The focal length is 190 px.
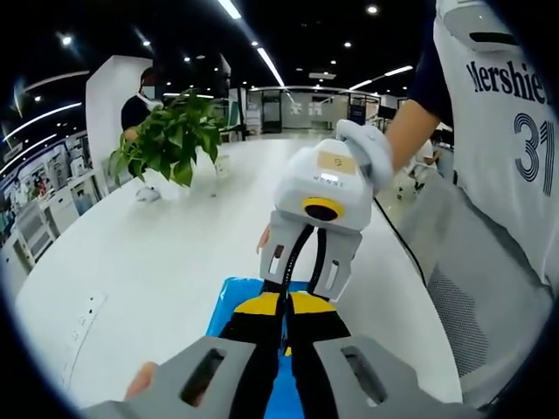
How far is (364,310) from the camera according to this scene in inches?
8.49

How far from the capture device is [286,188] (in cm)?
12.2

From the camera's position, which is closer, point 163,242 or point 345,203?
point 345,203

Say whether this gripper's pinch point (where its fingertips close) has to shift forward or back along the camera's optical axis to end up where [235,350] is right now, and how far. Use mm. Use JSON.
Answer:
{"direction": "back", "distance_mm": 63}

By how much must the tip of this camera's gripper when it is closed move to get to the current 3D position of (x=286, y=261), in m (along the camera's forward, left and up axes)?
(0.043, 0.000, 0.014)

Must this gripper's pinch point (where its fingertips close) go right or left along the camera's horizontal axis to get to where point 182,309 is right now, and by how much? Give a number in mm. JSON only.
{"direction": "left", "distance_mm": 153}

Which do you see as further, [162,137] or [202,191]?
[202,191]

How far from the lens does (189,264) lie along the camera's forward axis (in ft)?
0.98

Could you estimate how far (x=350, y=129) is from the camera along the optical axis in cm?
13.0

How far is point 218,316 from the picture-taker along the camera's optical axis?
0.562 feet

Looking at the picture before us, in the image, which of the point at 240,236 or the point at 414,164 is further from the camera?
the point at 414,164

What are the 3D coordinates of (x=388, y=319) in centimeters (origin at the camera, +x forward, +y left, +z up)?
(19.5, -14.9, -15.3)

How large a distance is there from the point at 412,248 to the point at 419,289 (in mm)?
116

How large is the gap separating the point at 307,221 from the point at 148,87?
1.58 metres

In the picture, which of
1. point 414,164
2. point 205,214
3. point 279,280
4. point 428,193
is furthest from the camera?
point 414,164

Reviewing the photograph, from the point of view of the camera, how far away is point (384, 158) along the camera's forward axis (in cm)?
11.8

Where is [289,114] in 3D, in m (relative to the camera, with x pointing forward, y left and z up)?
(5.500, -0.233, 3.165)

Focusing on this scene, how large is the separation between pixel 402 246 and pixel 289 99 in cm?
618.8

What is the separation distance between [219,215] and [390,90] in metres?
6.82

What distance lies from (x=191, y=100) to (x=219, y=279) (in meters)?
0.51

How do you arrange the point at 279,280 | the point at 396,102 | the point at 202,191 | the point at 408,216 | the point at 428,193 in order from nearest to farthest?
the point at 279,280 < the point at 428,193 < the point at 408,216 < the point at 202,191 < the point at 396,102

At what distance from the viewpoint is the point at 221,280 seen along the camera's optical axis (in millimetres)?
274

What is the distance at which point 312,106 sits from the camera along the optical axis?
5.29 meters

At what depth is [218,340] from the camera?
0.188ft

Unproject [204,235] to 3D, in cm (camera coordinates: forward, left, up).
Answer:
(38.0, 17.2, -5.4)

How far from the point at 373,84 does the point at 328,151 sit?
645.6 cm

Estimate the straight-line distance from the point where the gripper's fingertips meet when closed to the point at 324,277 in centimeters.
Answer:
4.6
